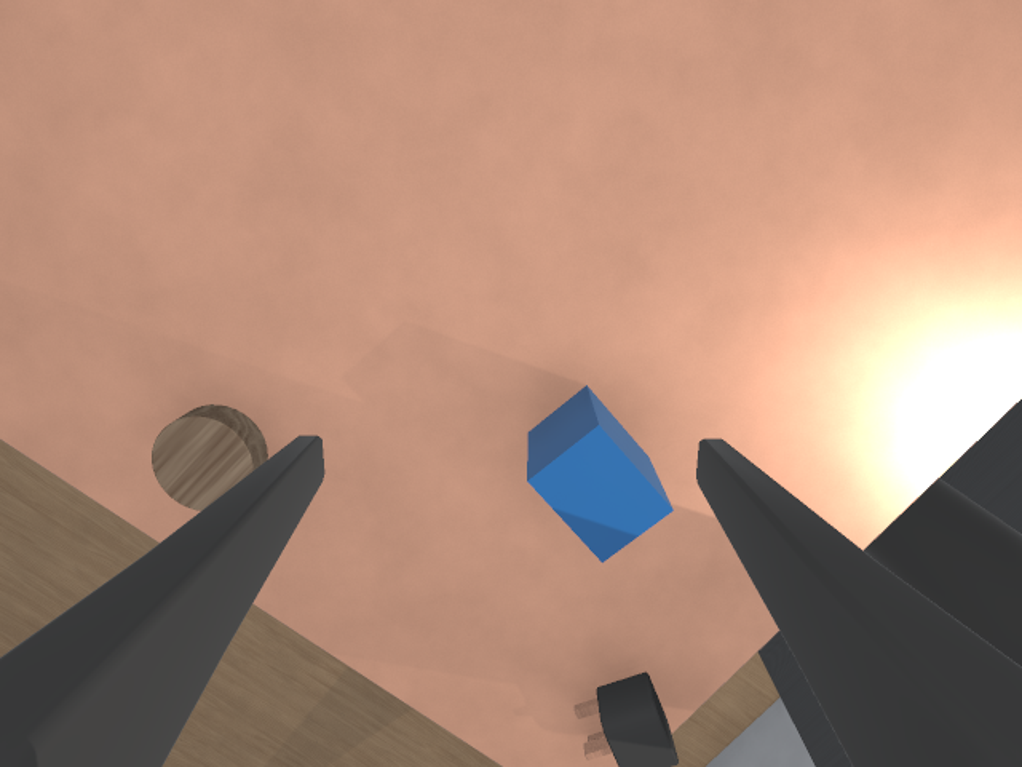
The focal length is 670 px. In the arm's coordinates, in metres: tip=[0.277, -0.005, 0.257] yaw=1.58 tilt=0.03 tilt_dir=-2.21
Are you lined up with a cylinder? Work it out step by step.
Cylinder: at (206, 454)
Spot straight below the gripper: (519, 328)
Gap right in the picture ≈ -0.150 m
Gap up in the picture ≈ -0.060 m
Picture right, in the arm's axes = (cos(yaw), sin(yaw)) = (cos(1.58), sin(1.58)) = (-0.009, 1.000)
Picture up, in the arm's axes = (-sin(yaw), cos(yaw)) = (-1.000, -0.009)
Move = gap right · picture right + gap up · picture up = -0.150 · (-0.009, 1.000) + (-0.060) · (-1.000, -0.009) = (0.061, -0.149) m
Target = tip + move = (0.277, -0.005) + (0.061, -0.149) = (0.338, -0.154) m
Length of the move = √(0.061² + (-0.149)²) = 0.161 m
Lined up (within 0.02 m)? 0.161 ≥ 0.02, so no
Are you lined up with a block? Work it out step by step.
Block: at (594, 475)
Spot straight below the gripper: (519, 328)
Gap right in the picture ≈ 0.033 m
Gap up in the picture ≈ -0.050 m
Picture right, in the arm's axes = (cos(yaw), sin(yaw)) = (cos(1.58), sin(1.58)) = (-0.009, 1.000)
Picture up, in the arm's axes = (-sin(yaw), cos(yaw)) = (-1.000, -0.009)
Move = gap right · picture right + gap up · picture up = 0.033 · (-0.009, 1.000) + (-0.050) · (-1.000, -0.009) = (0.050, 0.033) m
Target = tip + move = (0.277, -0.005) + (0.050, 0.033) = (0.327, 0.028) m
Length of the move = √(0.050² + 0.033²) = 0.060 m
Lined up (within 0.02 m)? 0.060 ≥ 0.02, so no
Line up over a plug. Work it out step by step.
Plug: at (629, 724)
Spot straight below the gripper: (519, 328)
Gap right in the picture ≈ 0.059 m
Gap up in the picture ≈ -0.199 m
Picture right, in the arm's axes = (cos(yaw), sin(yaw)) = (cos(1.58), sin(1.58)) = (-0.009, 1.000)
Picture up, in the arm's axes = (-sin(yaw), cos(yaw)) = (-1.000, -0.009)
Move = gap right · picture right + gap up · picture up = 0.059 · (-0.009, 1.000) + (-0.199) · (-1.000, -0.009) = (0.198, 0.061) m
Target = tip + move = (0.277, -0.005) + (0.198, 0.061) = (0.475, 0.056) m
Length of the move = √(0.198² + 0.061²) = 0.207 m
Lined up before moving (within 0.02 m)? 0.207 ≥ 0.02, so no
